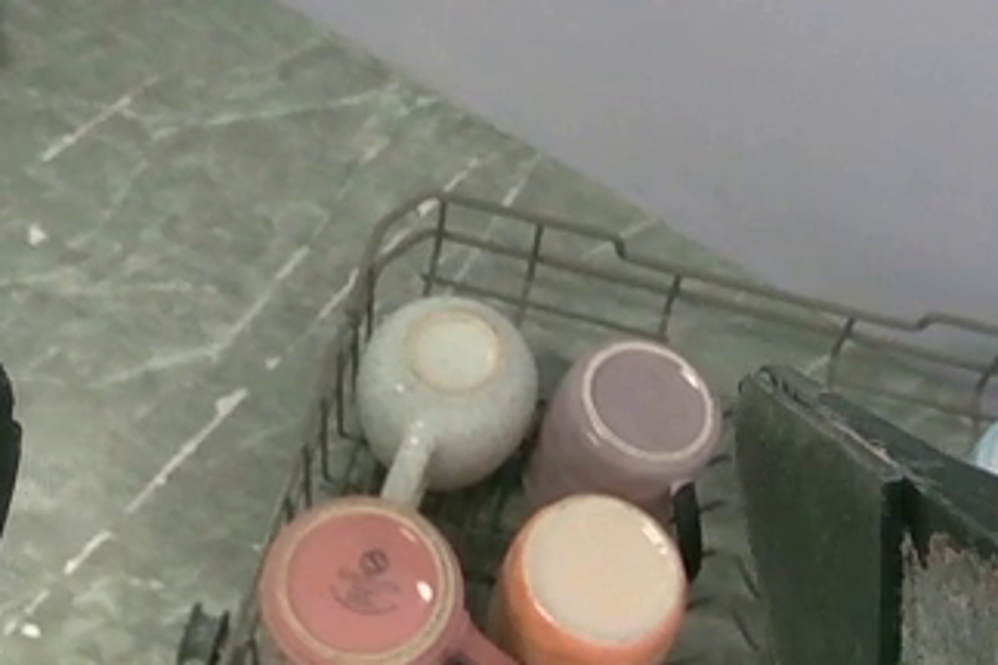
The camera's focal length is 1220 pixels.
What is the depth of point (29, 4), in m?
0.910
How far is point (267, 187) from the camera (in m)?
0.815
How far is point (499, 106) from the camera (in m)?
0.849
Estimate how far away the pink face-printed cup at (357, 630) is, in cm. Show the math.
Physical size: about 8.9 cm
Edges: (262, 663), (460, 595)
Size in pixels = sqrt((460 - 262)^2 + (663 - 595)^2) = 209 px
Distance from the camera = focal length * physical size / size in pixels = 1220 * 8.9 / 209 = 52.0 cm
